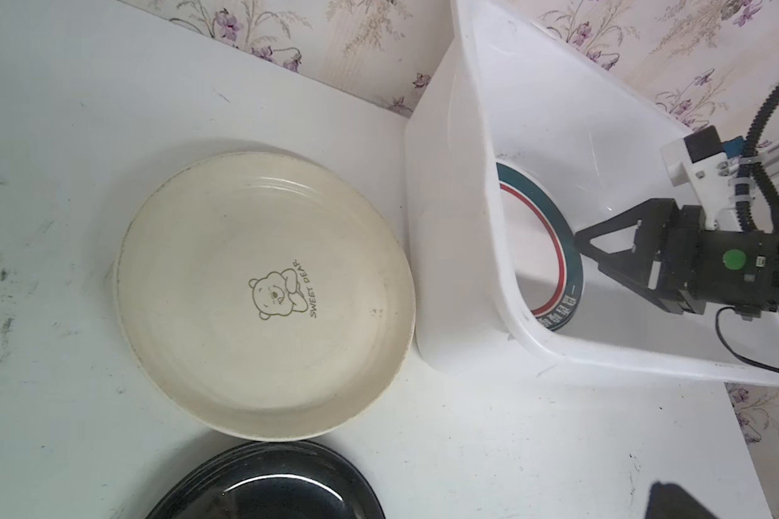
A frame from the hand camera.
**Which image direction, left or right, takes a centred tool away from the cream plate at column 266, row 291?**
Right

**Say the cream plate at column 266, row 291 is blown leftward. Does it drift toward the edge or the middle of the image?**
The edge

